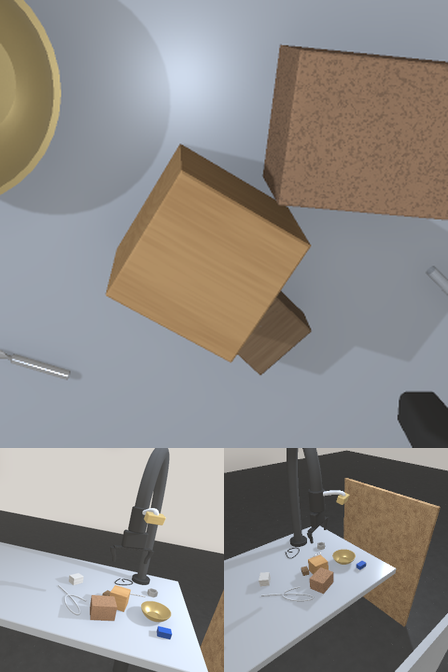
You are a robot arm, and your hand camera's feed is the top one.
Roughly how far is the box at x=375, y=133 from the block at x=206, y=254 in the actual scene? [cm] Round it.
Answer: 8cm
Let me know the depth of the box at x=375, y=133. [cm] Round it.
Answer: 28cm
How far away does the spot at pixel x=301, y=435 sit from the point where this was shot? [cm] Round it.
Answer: 38cm
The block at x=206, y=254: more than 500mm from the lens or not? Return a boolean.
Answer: False
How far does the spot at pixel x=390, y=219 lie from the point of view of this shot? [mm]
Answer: 351mm
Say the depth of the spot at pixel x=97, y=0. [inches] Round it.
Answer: 12in
